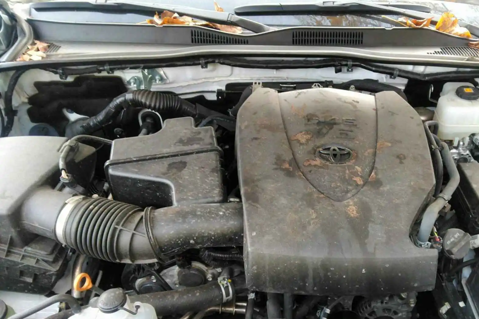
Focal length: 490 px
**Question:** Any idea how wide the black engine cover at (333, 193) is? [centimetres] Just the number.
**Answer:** 41

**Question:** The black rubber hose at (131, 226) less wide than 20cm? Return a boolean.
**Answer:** True

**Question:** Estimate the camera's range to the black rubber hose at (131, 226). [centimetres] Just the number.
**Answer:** 92

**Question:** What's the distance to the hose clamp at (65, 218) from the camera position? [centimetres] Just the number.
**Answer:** 92

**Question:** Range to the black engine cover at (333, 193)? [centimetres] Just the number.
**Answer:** 92

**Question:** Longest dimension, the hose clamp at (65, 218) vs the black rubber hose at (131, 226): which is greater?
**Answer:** black rubber hose

